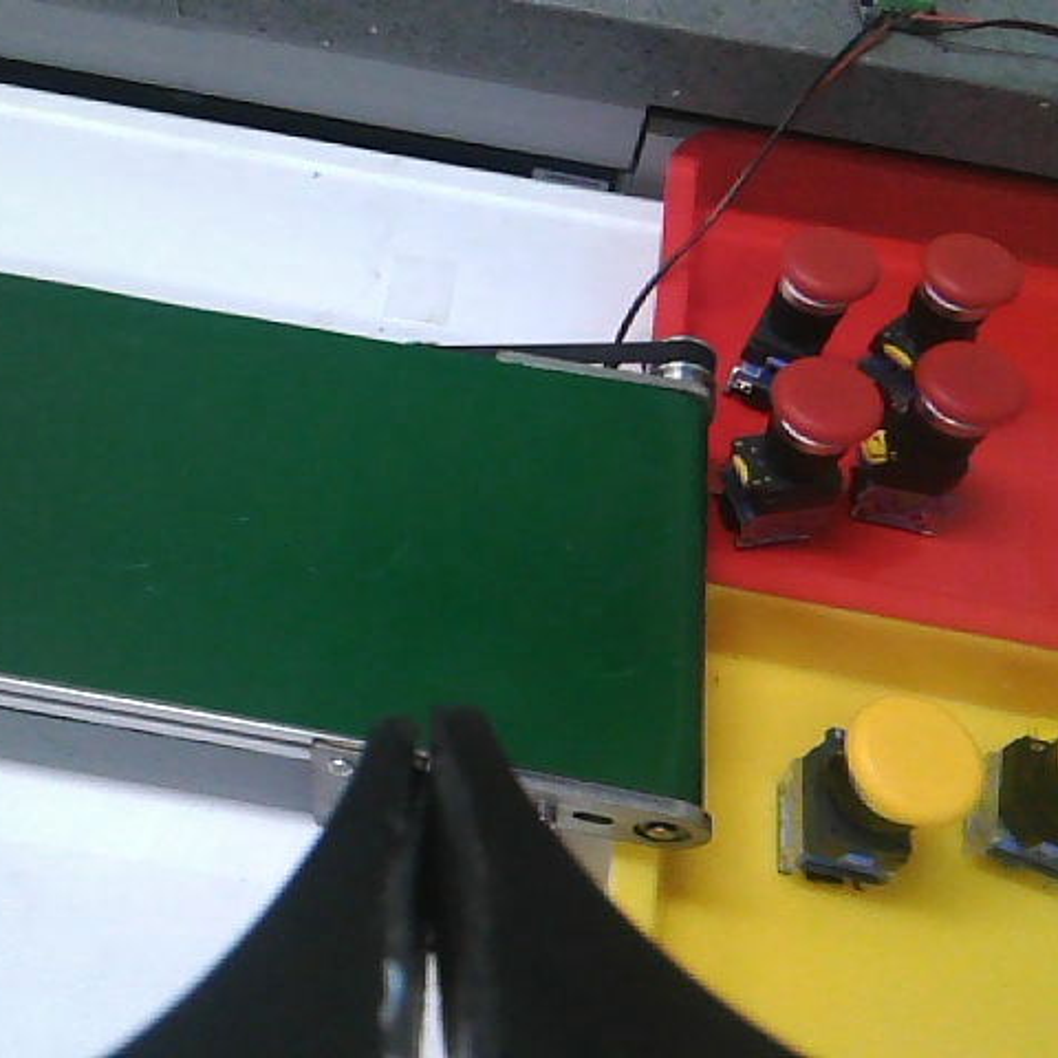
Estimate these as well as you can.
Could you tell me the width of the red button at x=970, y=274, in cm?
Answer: Looks like 3.5 cm.
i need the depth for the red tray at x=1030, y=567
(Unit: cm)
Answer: Close to 42.9 cm.
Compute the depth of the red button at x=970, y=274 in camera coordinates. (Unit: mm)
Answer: 411 mm, roughly.
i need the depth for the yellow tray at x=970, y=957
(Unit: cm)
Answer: The yellow tray at x=970, y=957 sits about 34.5 cm away.
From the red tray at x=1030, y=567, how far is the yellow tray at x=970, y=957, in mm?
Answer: My estimate is 159 mm.
